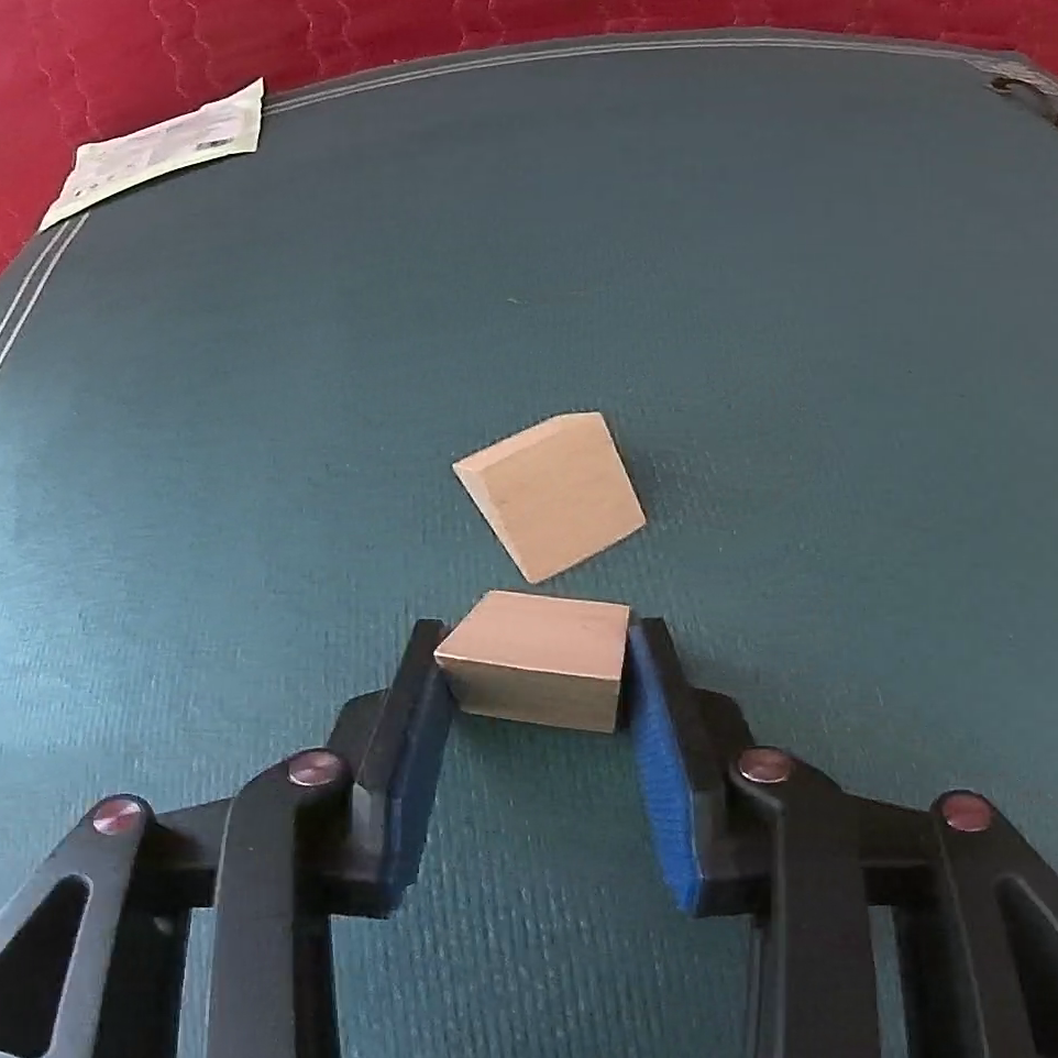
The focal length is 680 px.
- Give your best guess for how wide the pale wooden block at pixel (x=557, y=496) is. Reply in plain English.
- The width across the pale wooden block at pixel (x=557, y=496) works out to 1.2 inches.
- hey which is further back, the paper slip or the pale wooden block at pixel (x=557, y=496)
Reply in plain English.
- Of the pair the paper slip and the pale wooden block at pixel (x=557, y=496), the one farther out is the paper slip.
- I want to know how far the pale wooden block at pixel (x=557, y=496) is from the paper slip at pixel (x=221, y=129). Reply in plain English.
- The 3D distance between the pale wooden block at pixel (x=557, y=496) and the paper slip at pixel (x=221, y=129) comes to 13.6 inches.
